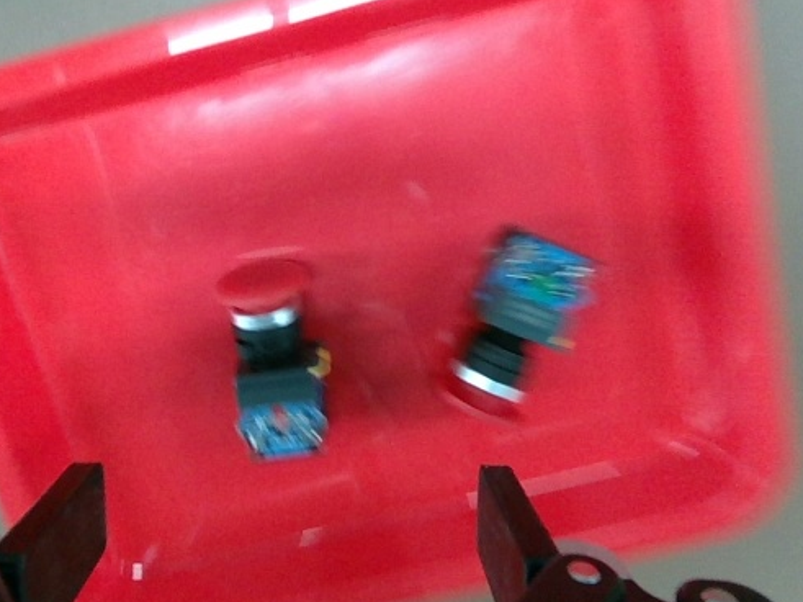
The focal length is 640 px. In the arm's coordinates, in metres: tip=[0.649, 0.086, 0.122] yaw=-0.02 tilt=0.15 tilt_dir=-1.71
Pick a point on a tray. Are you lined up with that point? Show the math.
Tray: pixel (134, 202)
Where the gripper would land: (316, 310)
Offset right in the picture ≈ -0.078 m
Offset up in the picture ≈ 0.051 m
Picture right, in the arm's axes = (cos(yaw), sin(yaw)) = (cos(-0.02), sin(-0.02)) = (1.000, -0.020)
Picture up, in the arm's axes = (-sin(yaw), cos(yaw)) = (0.020, 1.000)
Move = offset right · picture right + offset up · picture up = -0.078 · (1.000, -0.020) + 0.051 · (0.020, 1.000) = (-0.077, 0.053) m
New position = tip + move = (0.649, 0.086) + (-0.077, 0.053) = (0.572, 0.139) m
Distance to move = √((-0.077)² + 0.053²) = 0.093 m
Lined up (within 0.02 m)? 0.093 ≥ 0.02, so no
